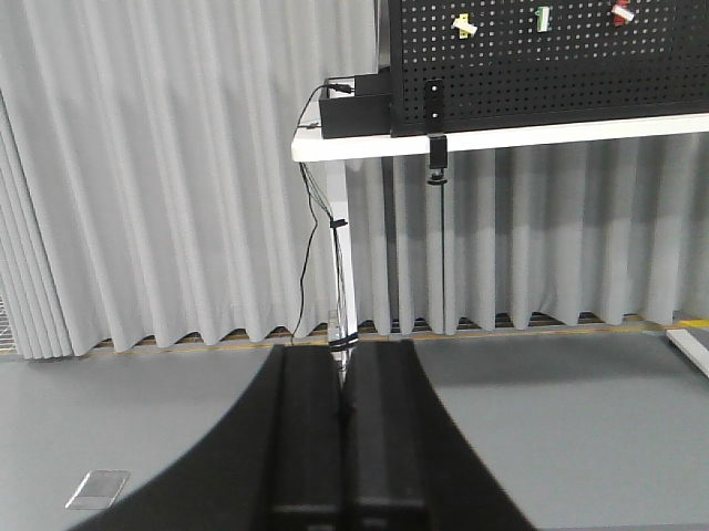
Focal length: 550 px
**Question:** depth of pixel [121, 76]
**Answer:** Around 1.65 meters.

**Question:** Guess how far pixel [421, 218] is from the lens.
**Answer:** It's roughly 1.76 meters from the lens.

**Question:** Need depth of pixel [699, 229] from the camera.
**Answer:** It's 1.77 meters away.

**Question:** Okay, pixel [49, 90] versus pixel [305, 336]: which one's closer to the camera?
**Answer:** Pixel [49, 90], it seems.

